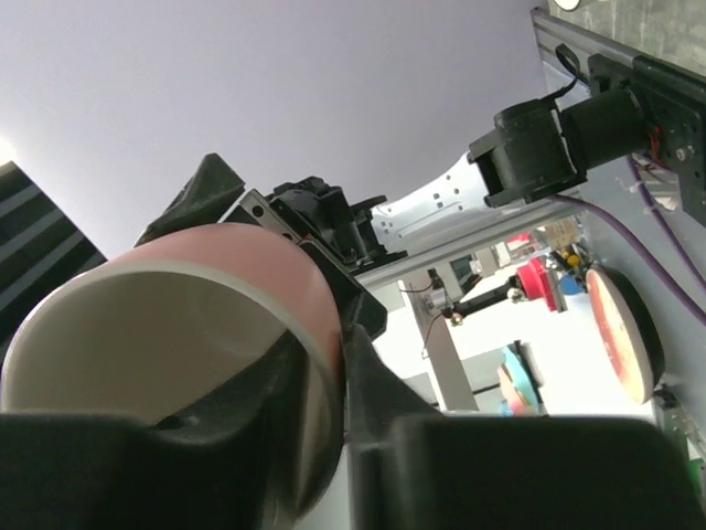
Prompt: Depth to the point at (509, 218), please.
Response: 82.6 cm

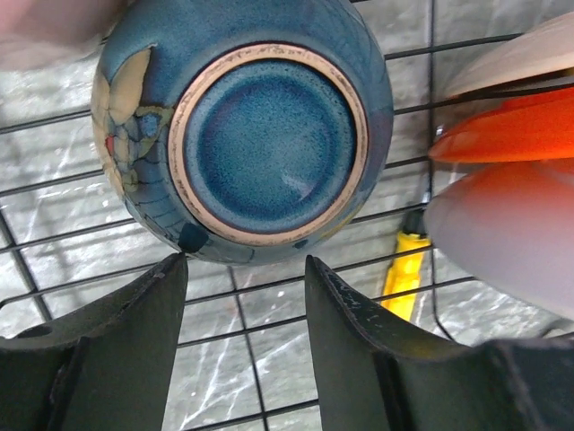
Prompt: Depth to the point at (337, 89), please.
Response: 11.3 cm

